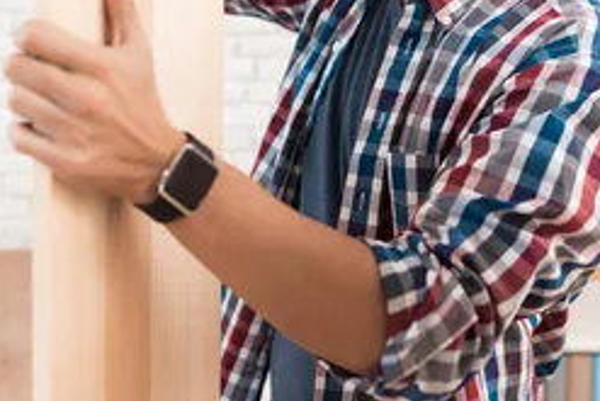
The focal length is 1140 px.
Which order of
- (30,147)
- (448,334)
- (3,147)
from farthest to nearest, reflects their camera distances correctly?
1. (3,147)
2. (448,334)
3. (30,147)

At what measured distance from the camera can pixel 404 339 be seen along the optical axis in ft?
3.17

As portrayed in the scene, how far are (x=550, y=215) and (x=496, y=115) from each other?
0.34 ft

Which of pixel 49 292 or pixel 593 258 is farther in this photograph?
pixel 593 258

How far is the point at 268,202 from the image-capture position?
91 cm

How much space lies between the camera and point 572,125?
102 cm

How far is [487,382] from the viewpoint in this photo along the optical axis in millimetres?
1217

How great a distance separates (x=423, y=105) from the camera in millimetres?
1149

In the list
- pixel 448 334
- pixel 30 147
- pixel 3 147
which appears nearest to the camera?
pixel 30 147

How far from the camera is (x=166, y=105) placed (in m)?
1.00

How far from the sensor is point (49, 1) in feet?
2.66

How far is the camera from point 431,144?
114cm

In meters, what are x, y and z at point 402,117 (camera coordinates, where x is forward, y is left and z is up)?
(1.16, -0.10, 0.08)

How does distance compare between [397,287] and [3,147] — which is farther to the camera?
[3,147]

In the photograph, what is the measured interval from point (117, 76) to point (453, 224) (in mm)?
332

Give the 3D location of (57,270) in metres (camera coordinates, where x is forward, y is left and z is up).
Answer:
(0.88, 0.19, -0.05)

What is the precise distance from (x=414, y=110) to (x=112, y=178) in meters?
0.41

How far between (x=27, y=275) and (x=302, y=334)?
7.70 ft

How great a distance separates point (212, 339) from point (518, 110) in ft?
1.17

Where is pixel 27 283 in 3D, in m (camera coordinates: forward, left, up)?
(3.17, 0.76, -0.23)

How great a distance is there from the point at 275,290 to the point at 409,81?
343mm

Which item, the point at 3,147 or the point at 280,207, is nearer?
the point at 280,207

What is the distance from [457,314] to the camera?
976 millimetres
